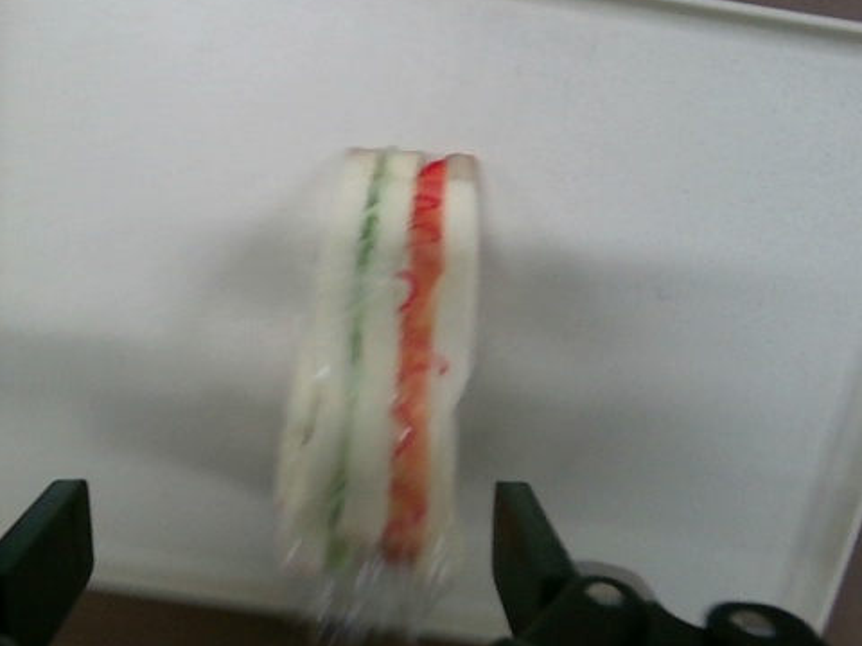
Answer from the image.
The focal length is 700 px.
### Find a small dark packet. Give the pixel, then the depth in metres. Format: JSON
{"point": null, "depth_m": null}

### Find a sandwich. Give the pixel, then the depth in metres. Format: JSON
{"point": [385, 377], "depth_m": 0.226}

